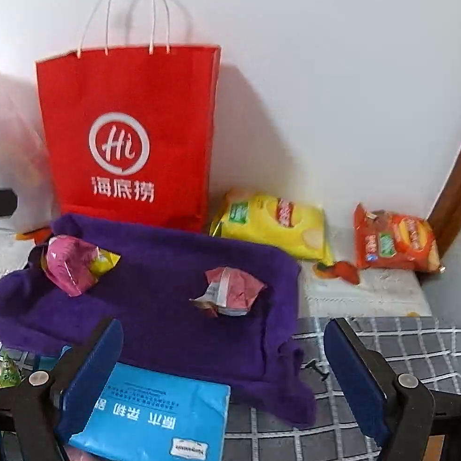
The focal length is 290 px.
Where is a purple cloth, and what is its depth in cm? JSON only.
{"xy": [162, 298], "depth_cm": 34.3}
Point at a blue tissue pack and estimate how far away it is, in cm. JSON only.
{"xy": [152, 420], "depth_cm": 18.4}
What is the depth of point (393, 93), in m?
0.347
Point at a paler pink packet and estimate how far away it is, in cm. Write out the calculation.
Pixel: (229, 291)
Endpoints: (213, 316), (240, 270)
Span in the image = √((240 - 213)² + (316 - 270)²) = 53 px
Actual span ≈ 5.9 cm
Depth = focal length · actual span / span in the image = 290 · 5.9 / 53 = 32.3 cm
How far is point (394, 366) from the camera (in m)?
0.291
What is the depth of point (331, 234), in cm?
49.5
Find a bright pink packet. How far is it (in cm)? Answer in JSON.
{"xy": [70, 268], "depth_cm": 29.0}
